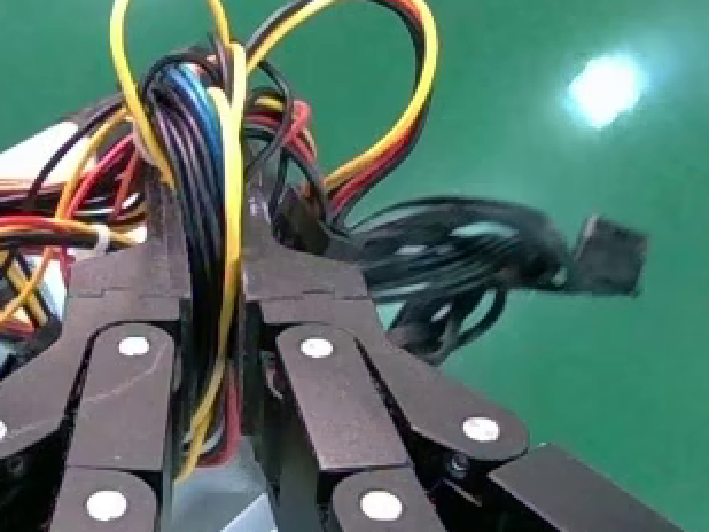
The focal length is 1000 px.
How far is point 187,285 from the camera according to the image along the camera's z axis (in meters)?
0.128

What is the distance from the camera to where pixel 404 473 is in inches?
3.79

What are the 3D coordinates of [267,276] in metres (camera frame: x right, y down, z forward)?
(-0.012, 0.001, 0.132)

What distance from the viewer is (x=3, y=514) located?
93 mm

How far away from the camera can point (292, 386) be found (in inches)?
4.25

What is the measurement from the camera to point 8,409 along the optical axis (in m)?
0.100

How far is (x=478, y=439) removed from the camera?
10.3cm

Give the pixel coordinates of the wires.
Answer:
(205, 189)

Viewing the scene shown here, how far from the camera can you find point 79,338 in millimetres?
113

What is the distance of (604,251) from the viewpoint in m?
0.339
